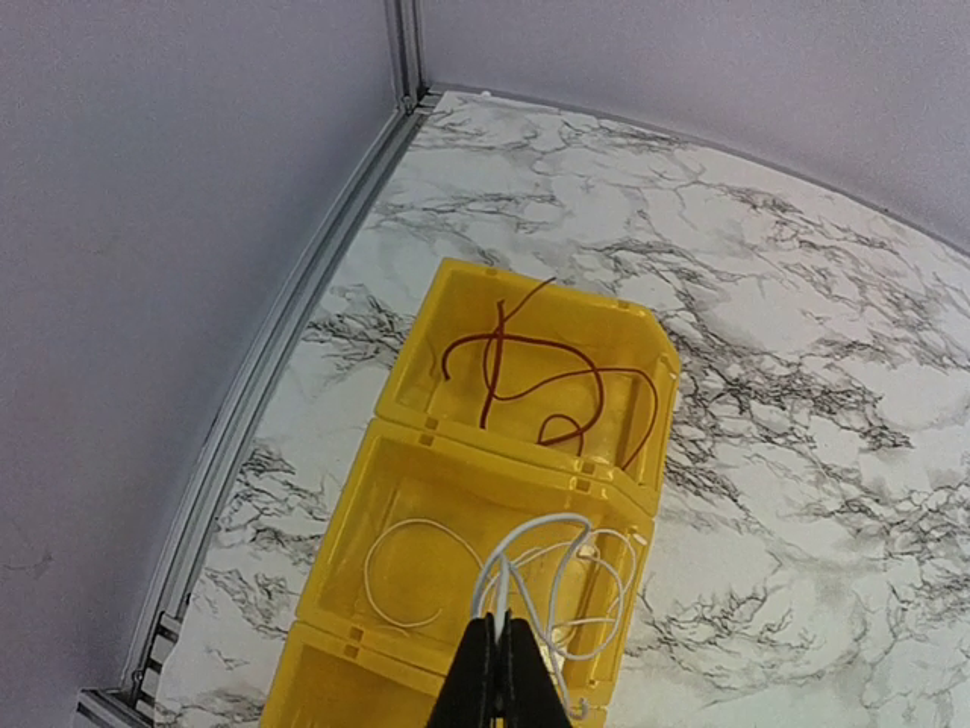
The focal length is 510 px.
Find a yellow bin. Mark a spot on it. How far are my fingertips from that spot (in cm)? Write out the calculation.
Where the fingertips would meet: pixel (499, 640), depth ≈ 9.3 cm
Yellow bin: pixel (617, 334), depth ≈ 33.6 cm
Forward = object depth - fingertip depth = 33.6 - 9.3 = 24.3 cm
Right of the fingertips ≈ 8.1 cm
Down from the fingertips ≈ -8.0 cm
Total distance = √(forward² + right² + down²) = √(24.3² + 8.1² + (-8.0)²) = 26.8 cm
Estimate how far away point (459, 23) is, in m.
0.49
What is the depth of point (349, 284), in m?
0.42
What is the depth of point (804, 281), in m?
0.44
